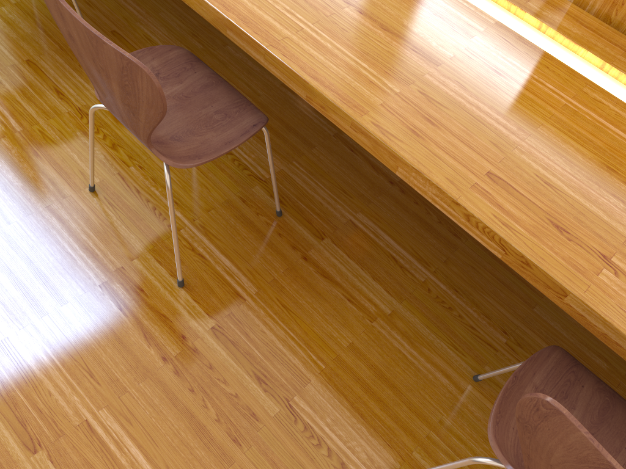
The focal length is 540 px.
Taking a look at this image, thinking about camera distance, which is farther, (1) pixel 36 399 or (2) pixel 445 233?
(2) pixel 445 233

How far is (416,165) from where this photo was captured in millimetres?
978

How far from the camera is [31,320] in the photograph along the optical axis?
1337 millimetres

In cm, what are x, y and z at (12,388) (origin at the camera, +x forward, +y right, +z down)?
(124, -69, 35)

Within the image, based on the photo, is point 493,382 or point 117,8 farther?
point 117,8

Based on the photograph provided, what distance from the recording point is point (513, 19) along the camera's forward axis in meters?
1.33

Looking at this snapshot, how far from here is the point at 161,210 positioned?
1567 mm

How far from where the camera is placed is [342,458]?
4.14ft

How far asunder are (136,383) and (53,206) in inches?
22.9

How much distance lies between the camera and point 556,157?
104cm

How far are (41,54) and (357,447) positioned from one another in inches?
63.8

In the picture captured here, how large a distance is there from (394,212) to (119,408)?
3.12 feet

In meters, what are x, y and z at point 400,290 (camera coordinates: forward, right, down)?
(1.53, 0.25, 0.16)

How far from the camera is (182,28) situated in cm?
203

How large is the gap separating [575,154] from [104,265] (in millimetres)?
1161

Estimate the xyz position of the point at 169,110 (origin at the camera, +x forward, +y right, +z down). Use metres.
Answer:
(1.29, -0.34, -0.29)

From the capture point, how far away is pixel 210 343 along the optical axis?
1369mm

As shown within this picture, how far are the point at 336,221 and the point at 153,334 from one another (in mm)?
619

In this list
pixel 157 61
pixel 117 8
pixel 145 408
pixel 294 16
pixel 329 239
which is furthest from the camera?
pixel 117 8

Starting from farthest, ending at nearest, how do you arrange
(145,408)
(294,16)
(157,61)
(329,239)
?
1. (329,239)
2. (157,61)
3. (145,408)
4. (294,16)

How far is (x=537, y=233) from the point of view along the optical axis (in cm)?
93

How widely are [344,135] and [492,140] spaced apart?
0.85 m

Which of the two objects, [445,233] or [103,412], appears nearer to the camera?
[103,412]
